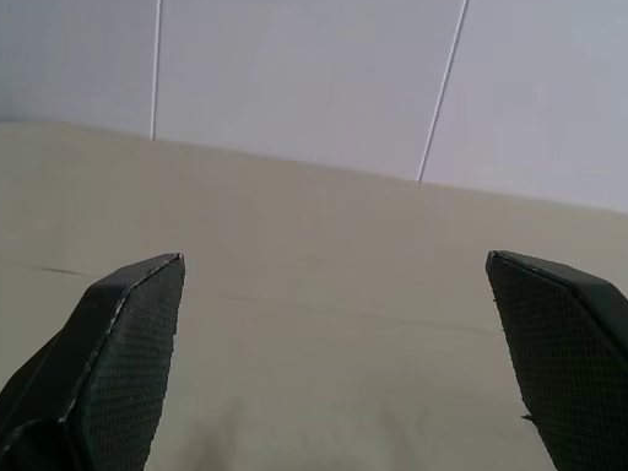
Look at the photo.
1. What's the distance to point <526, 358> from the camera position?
The depth is 8.9 cm.
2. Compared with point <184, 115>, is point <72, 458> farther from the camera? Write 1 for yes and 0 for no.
0
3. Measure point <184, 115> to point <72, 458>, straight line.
approx 63.7 cm
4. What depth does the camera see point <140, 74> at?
62.4 cm, roughly.
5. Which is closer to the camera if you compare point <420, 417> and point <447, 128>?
I'd say point <420, 417>.
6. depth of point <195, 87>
The camera is 63.2 cm from point <195, 87>.
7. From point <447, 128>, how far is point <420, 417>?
My estimate is 50.1 cm.
